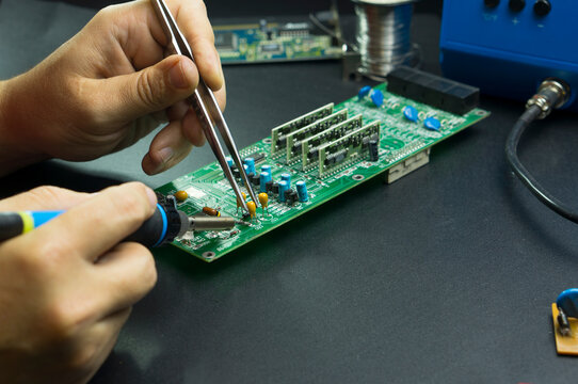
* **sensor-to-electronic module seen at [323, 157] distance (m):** 0.509
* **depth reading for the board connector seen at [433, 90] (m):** 0.576
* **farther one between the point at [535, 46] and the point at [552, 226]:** point at [535, 46]
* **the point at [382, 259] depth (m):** 0.471
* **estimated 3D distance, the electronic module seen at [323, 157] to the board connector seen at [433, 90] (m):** 0.104
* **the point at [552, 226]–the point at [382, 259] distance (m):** 0.091
